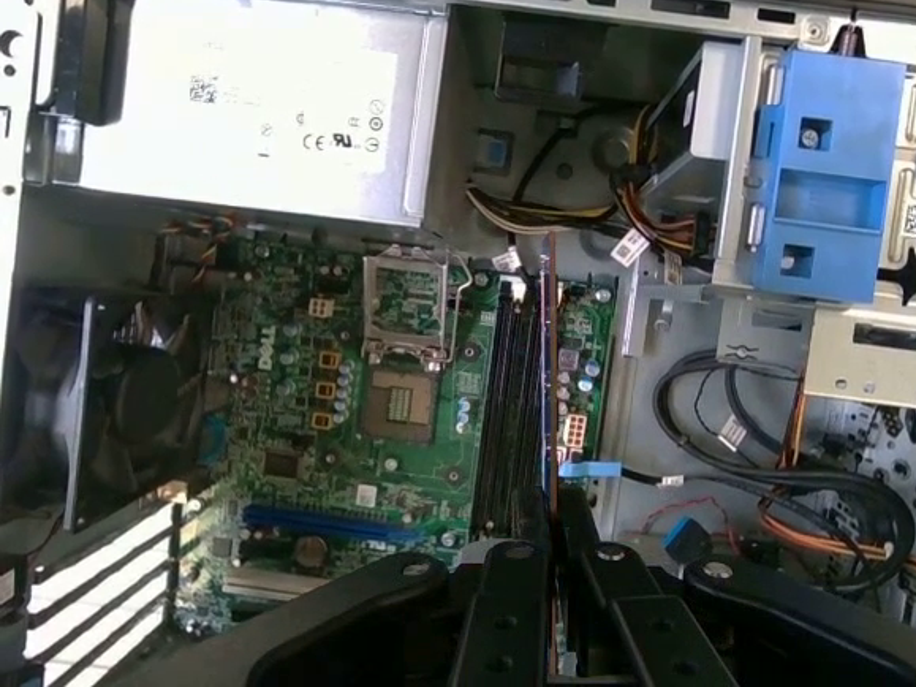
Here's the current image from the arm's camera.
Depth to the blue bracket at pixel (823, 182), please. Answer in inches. 8.4in
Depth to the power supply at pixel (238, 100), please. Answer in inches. 8.9in
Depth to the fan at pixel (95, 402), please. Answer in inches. 9.6in
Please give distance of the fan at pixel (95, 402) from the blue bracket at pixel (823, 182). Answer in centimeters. 28.4cm
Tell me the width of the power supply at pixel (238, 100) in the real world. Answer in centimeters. 7.5cm
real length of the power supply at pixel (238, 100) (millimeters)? 106mm
